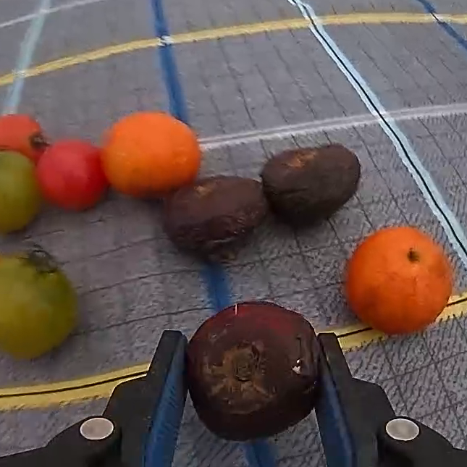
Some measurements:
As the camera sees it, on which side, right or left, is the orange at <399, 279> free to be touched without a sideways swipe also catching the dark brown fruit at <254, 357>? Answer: right
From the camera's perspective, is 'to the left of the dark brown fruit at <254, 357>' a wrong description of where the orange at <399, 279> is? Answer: yes
